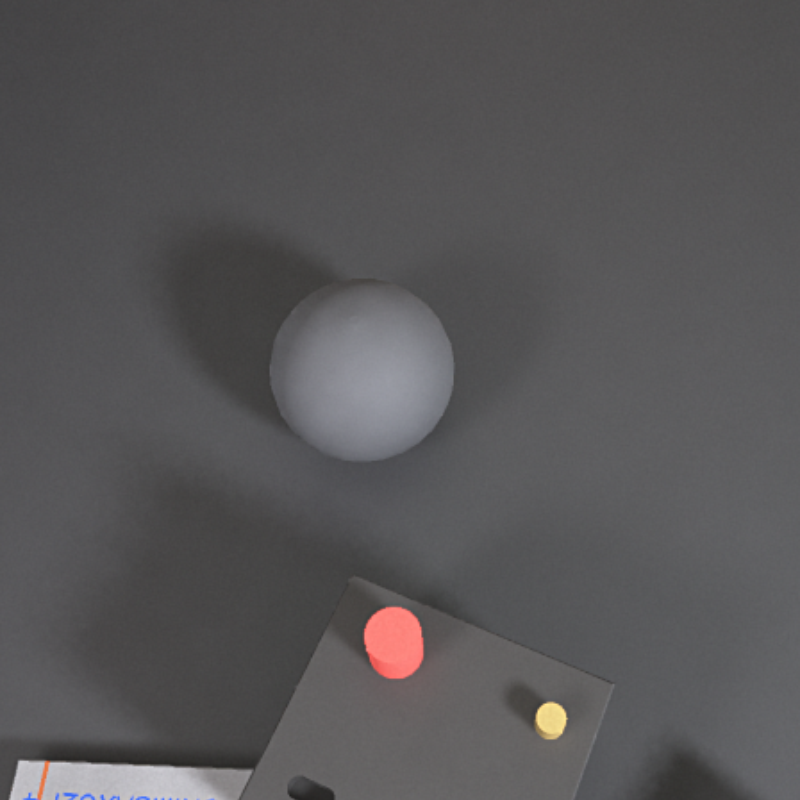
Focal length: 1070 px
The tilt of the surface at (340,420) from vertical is 27 deg.
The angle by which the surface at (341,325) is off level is 8 deg.
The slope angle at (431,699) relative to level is 0 deg.
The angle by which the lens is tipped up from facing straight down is 29 deg.
